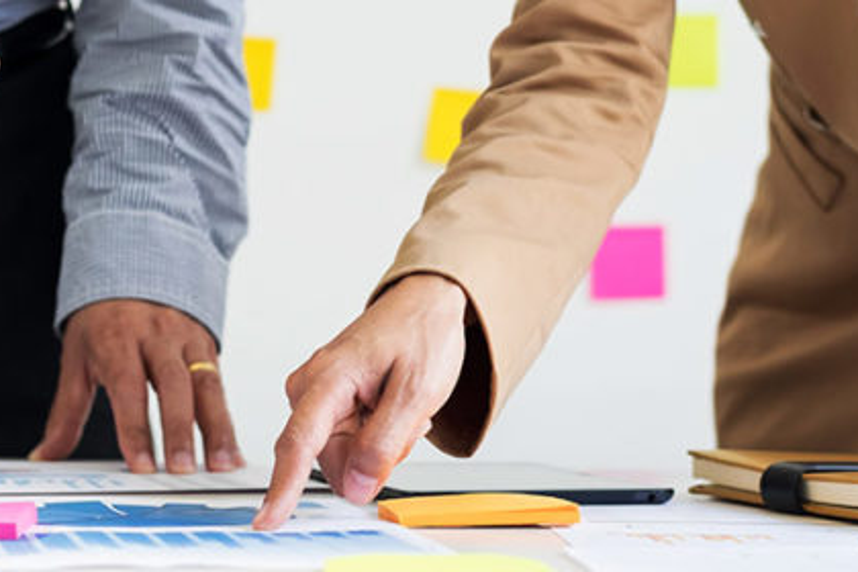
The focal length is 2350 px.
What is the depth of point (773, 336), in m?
1.697
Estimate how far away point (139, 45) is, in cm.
155.1
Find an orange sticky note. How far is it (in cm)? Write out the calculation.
Location: (481, 511)
Edge pixels: (380, 509), (579, 511)
Apparent size = sqrt((579 - 380)**2 + (511 - 509)**2) = 199 px
Physical size ~ 9.1 cm
Depth = focal length * physical size / apparent size = 2350 * 9.1 / 199 = 107.5 cm
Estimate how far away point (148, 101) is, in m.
1.532
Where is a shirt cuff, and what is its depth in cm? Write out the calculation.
Location: (141, 266)
Edge pixels: (64, 254), (225, 280)
Apparent size = sqrt((225 - 64)**2 + (280 - 254)**2) = 163 px
Physical size ~ 10.2 cm
Depth = focal length * physical size / apparent size = 2350 * 10.2 / 163 = 147.1 cm
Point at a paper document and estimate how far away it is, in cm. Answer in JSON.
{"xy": [777, 536], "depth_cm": 110.1}
